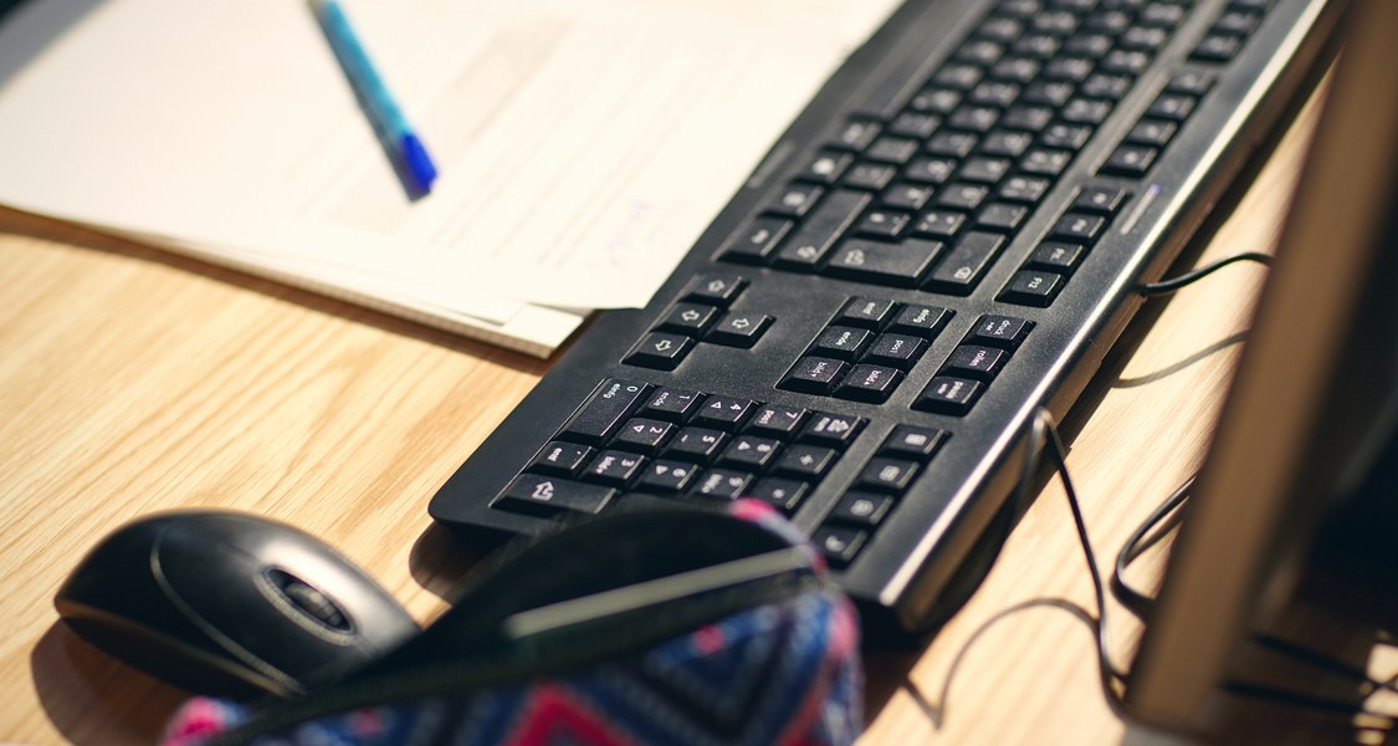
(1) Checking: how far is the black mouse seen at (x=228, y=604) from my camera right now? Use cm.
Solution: Its depth is about 55.9 cm.
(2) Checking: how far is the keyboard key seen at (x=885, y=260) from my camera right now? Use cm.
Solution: Its depth is about 66.0 cm.
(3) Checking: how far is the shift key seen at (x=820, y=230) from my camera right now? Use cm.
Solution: Its depth is about 68.6 cm.
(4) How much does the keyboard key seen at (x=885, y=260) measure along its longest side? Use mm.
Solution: Around 35 mm long.
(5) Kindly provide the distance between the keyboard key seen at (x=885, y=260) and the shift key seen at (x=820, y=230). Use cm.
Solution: Somewhere around 3.5 cm.
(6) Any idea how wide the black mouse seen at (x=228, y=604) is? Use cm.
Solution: 5.0 cm
